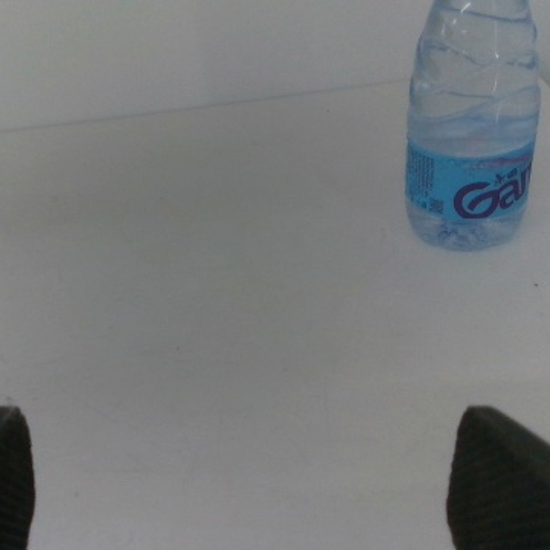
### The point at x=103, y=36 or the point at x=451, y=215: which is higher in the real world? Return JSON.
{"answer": "point at x=103, y=36"}

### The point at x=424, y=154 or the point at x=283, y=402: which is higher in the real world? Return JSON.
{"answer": "point at x=424, y=154"}

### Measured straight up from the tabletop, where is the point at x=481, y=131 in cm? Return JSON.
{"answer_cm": 7.9}

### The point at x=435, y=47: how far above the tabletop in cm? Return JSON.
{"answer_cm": 11.5}

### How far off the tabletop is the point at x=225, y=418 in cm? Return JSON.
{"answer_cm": 0.0}

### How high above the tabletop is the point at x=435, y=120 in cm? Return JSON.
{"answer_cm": 8.2}

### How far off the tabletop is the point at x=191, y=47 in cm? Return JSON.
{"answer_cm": 4.8}

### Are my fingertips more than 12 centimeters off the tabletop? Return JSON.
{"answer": true}

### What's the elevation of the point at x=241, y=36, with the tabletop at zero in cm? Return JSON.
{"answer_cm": 5.2}

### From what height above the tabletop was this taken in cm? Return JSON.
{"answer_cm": 24.9}

